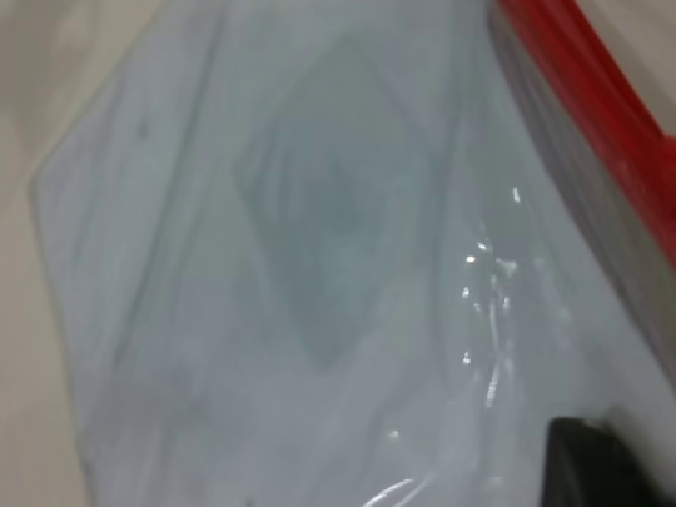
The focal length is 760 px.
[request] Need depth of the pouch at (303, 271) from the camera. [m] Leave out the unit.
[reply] 0.235
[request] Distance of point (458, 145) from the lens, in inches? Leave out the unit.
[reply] 8.2
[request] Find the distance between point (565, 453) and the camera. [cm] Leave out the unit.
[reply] 11.2
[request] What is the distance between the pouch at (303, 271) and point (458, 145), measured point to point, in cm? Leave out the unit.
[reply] 6.2
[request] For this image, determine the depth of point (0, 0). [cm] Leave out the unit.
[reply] 47.8
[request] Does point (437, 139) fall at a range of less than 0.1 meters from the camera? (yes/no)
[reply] no
